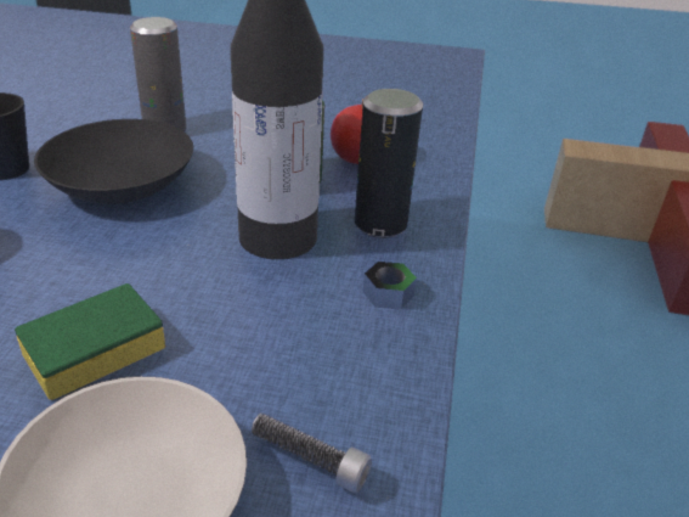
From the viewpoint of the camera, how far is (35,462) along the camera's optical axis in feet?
1.318

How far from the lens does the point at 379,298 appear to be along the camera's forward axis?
22.15 inches

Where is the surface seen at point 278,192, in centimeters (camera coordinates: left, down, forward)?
(5.7, -5.7, 57.4)

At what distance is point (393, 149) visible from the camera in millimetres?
593

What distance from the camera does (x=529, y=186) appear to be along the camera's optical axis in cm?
240.5

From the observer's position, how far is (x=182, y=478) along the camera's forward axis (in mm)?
416

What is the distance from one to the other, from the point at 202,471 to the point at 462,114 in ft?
2.074

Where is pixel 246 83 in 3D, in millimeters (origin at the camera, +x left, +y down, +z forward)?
(78, -138, 523)

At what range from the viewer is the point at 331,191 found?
2.366 ft

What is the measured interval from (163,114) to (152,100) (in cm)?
2.1

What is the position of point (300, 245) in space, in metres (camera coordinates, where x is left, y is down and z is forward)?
(0.041, -0.012, 0.616)

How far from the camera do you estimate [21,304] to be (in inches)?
21.44

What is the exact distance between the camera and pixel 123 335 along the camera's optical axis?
1.581ft

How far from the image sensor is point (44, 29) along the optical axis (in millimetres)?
1119
